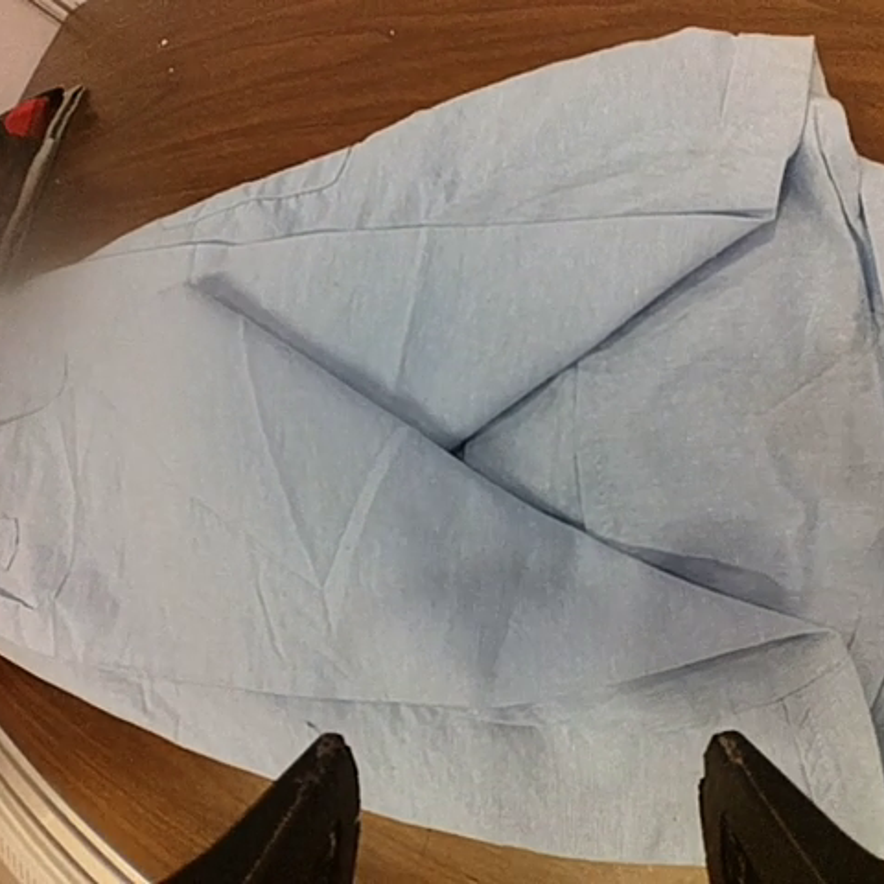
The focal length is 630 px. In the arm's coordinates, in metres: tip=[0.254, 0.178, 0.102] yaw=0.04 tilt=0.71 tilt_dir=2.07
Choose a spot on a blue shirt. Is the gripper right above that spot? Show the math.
Blue shirt: pixel (529, 424)
Where the gripper would land: (630, 687)
Gap right in the image ≈ -0.030 m
Gap up in the image ≈ 0.079 m
Image right, in the arm's axes = (cos(yaw), sin(yaw)) = (cos(0.04), sin(0.04)) = (0.999, 0.040)
Image up, in the arm's axes = (-sin(yaw), cos(yaw)) = (-0.040, 0.999)
Move = gap right · image right + gap up · image up = -0.030 · (0.999, 0.040) + 0.079 · (-0.040, 0.999) = (-0.033, 0.078) m
Target = tip + move = (0.254, 0.178) + (-0.033, 0.078) = (0.221, 0.256) m
Distance to move = √((-0.033)² + 0.078²) = 0.085 m
Lined up (within 0.02 m)? 0.085 ≥ 0.02, so no
